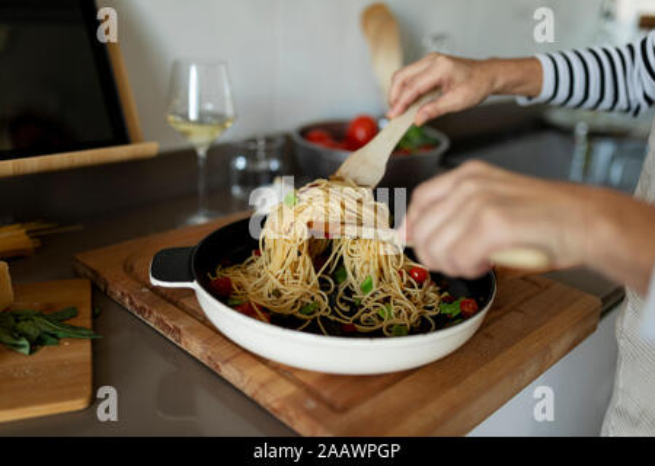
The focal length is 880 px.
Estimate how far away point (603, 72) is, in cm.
106.0
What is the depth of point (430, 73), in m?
0.990
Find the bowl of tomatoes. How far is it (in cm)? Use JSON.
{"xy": [357, 134], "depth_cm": 128.0}
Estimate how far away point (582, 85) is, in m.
1.057
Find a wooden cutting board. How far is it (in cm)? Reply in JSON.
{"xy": [360, 398], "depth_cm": 77.7}
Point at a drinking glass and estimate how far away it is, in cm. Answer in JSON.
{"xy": [200, 115], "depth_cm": 107.9}
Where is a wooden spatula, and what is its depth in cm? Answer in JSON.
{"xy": [379, 149], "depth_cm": 96.3}
